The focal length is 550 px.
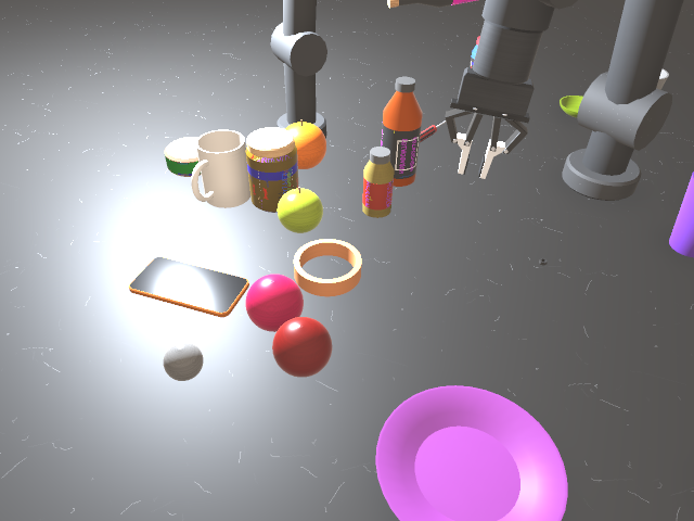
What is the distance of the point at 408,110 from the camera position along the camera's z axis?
33.53 inches

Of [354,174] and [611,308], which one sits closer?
[611,308]

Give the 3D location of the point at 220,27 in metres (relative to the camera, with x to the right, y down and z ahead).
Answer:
(-0.347, -0.639, 1.523)

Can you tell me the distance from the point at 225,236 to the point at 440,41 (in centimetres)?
94.2

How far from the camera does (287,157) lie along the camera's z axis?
0.81 meters

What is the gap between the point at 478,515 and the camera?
1.671 ft

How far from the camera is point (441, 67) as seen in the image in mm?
1329

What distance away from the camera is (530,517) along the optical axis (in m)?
0.50

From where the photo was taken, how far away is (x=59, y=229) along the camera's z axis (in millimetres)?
829

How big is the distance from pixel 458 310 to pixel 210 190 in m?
0.42

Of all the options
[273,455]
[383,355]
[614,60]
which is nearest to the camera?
[273,455]

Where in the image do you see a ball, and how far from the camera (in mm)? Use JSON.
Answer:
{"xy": [183, 361], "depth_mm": 597}

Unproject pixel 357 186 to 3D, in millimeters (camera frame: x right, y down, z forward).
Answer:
(17, -125, 931)

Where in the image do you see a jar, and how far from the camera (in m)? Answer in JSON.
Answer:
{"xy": [271, 166], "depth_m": 0.810}

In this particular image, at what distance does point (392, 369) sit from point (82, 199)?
1.911 ft

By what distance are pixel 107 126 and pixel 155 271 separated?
47.7 centimetres

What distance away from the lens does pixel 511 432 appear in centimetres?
56.8

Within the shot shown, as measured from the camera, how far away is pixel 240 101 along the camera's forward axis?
1172 mm

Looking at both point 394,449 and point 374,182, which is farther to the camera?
point 374,182
